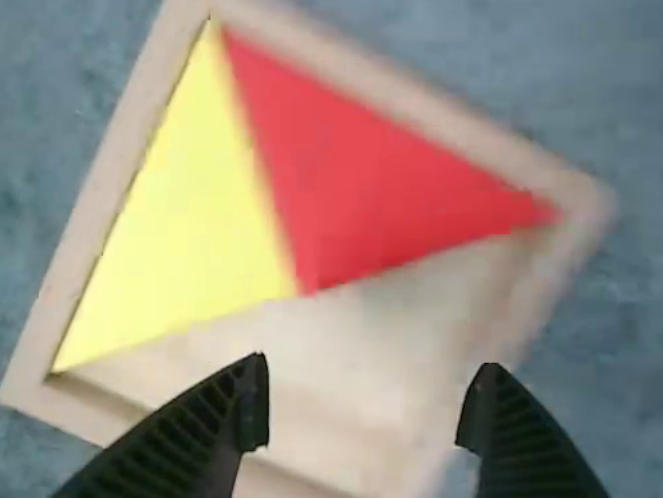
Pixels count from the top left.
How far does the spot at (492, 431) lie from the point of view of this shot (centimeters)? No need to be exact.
10 centimeters.
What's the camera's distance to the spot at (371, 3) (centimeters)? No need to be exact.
16 centimeters.
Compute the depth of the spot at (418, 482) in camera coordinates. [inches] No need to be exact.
7 inches.
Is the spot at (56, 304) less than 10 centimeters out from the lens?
No.
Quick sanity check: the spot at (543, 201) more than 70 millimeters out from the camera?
Yes.
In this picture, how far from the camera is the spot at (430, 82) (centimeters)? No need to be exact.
16 centimeters.
